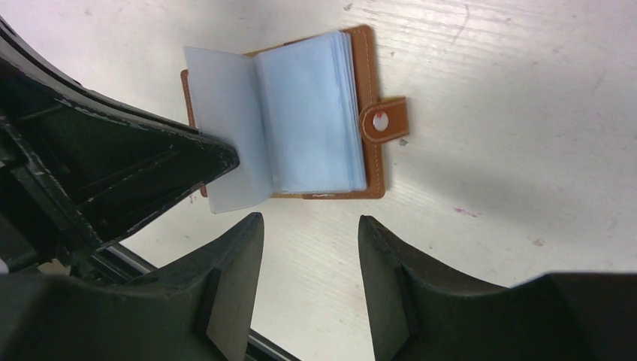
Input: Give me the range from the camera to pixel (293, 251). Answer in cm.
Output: 26.5 centimetres
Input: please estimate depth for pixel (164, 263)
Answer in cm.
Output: 35.4 centimetres
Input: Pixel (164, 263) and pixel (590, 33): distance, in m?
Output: 0.391 metres
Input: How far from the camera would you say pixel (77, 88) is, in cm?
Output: 14.5 centimetres
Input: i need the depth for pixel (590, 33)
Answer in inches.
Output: 5.8 inches
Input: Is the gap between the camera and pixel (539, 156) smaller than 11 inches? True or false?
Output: True
